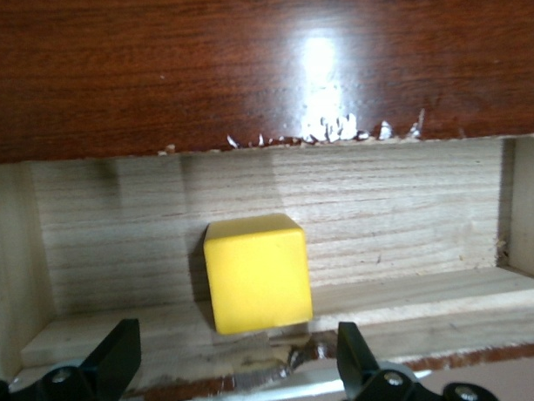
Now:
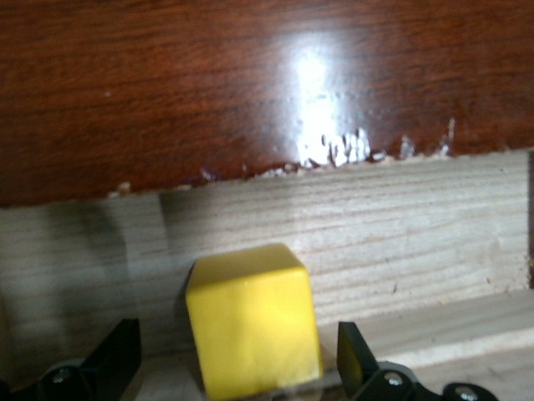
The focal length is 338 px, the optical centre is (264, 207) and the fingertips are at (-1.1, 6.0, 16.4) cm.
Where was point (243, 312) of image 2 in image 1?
[249, 262]
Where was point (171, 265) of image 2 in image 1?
[187, 227]
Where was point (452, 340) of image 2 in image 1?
[423, 301]
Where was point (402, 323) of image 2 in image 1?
[382, 288]
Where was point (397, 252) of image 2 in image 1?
[383, 228]
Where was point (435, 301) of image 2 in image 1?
[413, 272]
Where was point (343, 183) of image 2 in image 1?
[339, 165]
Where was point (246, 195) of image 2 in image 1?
[255, 170]
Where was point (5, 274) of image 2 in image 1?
[47, 226]
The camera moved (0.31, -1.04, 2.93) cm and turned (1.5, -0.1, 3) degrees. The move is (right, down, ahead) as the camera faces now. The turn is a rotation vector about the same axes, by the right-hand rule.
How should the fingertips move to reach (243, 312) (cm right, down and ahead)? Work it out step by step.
Same point in image 1: (249, 262)
Lens distortion: small
Without the rotation = (249, 262) rotated by (-1.5, 0.1, -3) degrees = (253, 272)
Disparity in y = 272 − 312 = -40 px
Pixels from centre = 272 − 207 = 65 px
Depth = (focal length × move down − pixels from centre × move ahead) ÷ disparity = (338 × (-1.04) − 65 × 2.93) ÷ (-40) = (-351.52 − 190.45) ÷ (-40) = -541.97 ÷ (-40) = 13.5 cm
Right of the camera = (x − centre x) × depth ÷ focal length = (243 − 264) × 13.5 ÷ 338 = -0.8 cm
Down from the camera = (y − centre y) × depth ÷ focal length = (312 − 207) × 13.5 ÷ 338 = 4.2 cm
From the fingertips = (right, down, depth) − fingertips = (-0.8, 4.2, 13.5) − (-1.1, 6.0, 16.4) = (0.3, -1.8, -2.9) cm
Is that point where the fingertips would close? no
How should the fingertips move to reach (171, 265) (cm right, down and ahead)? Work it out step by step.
Same point in image 1: (187, 227)
Lens distortion: small
Without the rotation = (187, 227) rotated by (-1.5, 0.1, -3) degrees = (189, 240)
Disparity in y = 240 − 265 = -25 px
Pixels from centre = 240 − 207 = 33 px
Depth = (focal length × move down − pixels from centre × move ahead) ÷ disparity = (338 × (-1.04) − 33 × 2.93) ÷ (-25) = (-351.52 − 96.69) ÷ (-25) = -448.21 ÷ (-25) = 17.9 cm
Right of the camera = (x − centre x) × depth ÷ focal length = (171 − 264) × 17.9 ÷ 338 = -4.9 cm
Down from the camera = (y − centre y) × depth ÷ focal length = (265 − 207) × 17.9 ÷ 338 = 3.1 cm
From the fingertips = (right, down, depth) − fingertips = (-4.9, 3.1, 17.9) − (-1.1, 6.0, 16.4) = (-3.8, -2.9, 1.5) cm
Is that point where the fingertips would close? no
